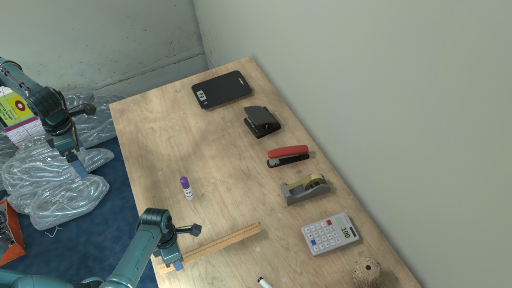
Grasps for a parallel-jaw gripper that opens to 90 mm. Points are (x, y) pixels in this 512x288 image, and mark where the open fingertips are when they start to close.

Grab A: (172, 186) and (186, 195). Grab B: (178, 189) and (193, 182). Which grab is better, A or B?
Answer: B

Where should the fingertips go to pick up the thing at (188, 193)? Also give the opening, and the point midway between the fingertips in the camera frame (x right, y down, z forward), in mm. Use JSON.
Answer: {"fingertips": [[179, 192], [192, 179]], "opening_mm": 61, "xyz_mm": [-224, 133, 1337]}

